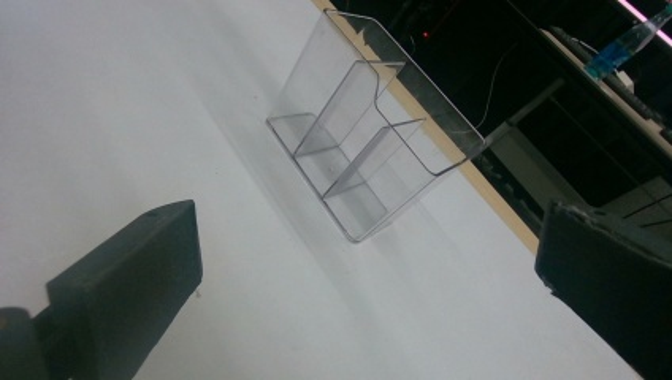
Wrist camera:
What gripper opening do I need for the organizer?
approximately 11.5 centimetres

Let me know the depth of the organizer.
approximately 21.3 centimetres

